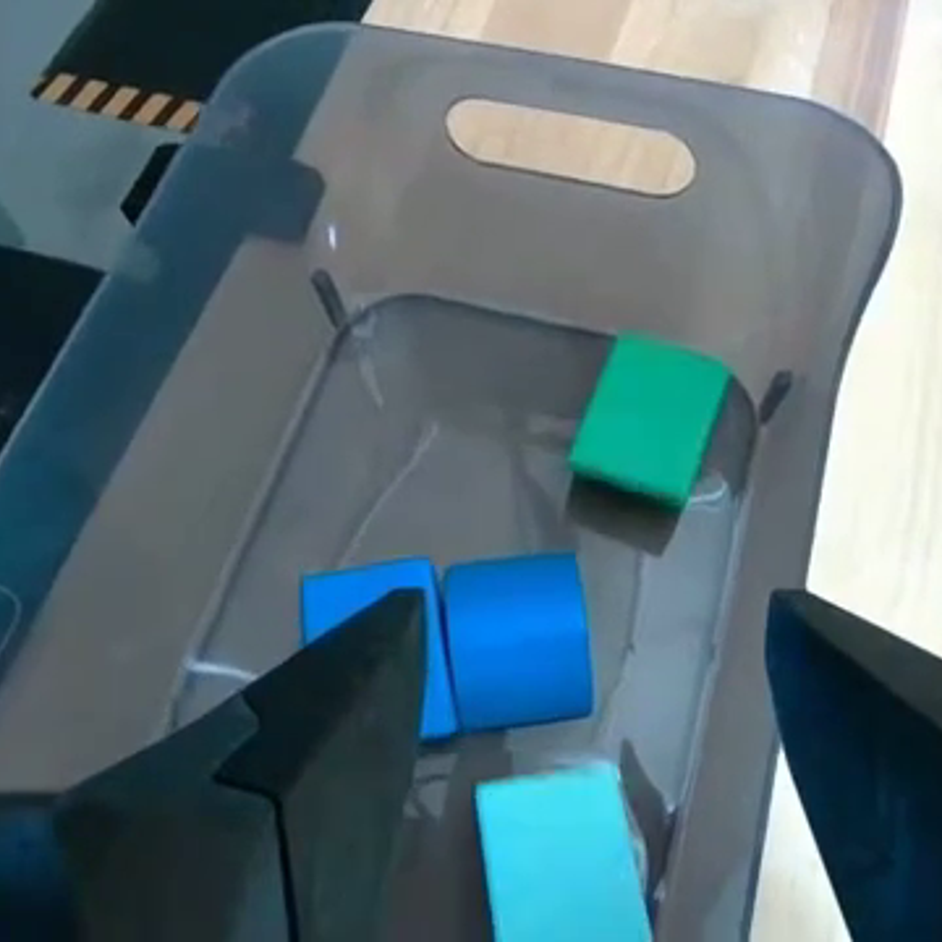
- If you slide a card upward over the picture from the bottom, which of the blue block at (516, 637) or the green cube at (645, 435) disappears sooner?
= the blue block
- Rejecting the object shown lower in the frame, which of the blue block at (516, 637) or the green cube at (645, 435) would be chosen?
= the green cube
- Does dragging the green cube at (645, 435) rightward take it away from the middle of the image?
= yes
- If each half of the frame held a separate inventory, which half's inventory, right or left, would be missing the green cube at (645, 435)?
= left
